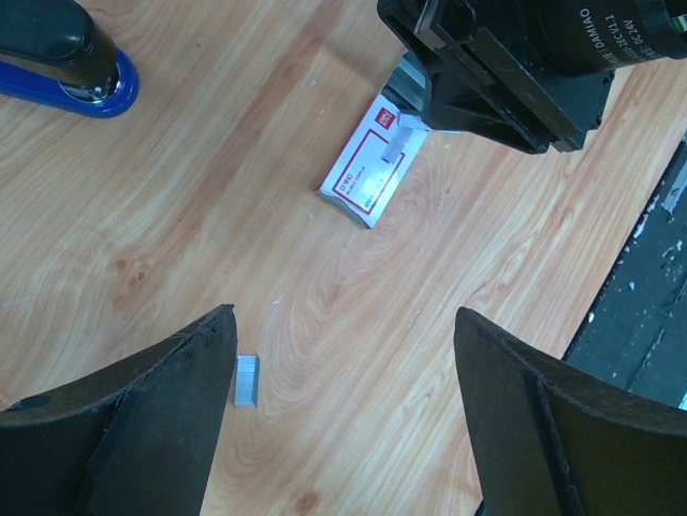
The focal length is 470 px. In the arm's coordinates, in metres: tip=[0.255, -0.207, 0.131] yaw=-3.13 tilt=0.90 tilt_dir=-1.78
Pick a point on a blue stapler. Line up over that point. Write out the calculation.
Blue stapler: pixel (26, 48)
Spot straight below the gripper: (287, 286)
Gap right in the picture ≈ -0.109 m
Gap up in the picture ≈ 0.095 m
Picture right, in the arm's axes = (cos(yaw), sin(yaw)) = (cos(-3.13), sin(-3.13)) = (-1.000, -0.012)
Picture up, in the arm's axes = (-sin(yaw), cos(yaw)) = (0.012, -1.000)
Move = gap right × picture right + gap up × picture up = -0.109 × (-1.000, -0.012) + 0.095 × (0.012, -1.000) = (0.110, -0.094) m
Goal = tip + move = (0.255, -0.207) + (0.110, -0.094) = (0.365, -0.301) m
Length of the move = √(0.110² + (-0.094)²) = 0.145 m
Lined up to begin with (within 0.02 m)? 0.145 ≥ 0.02, so no
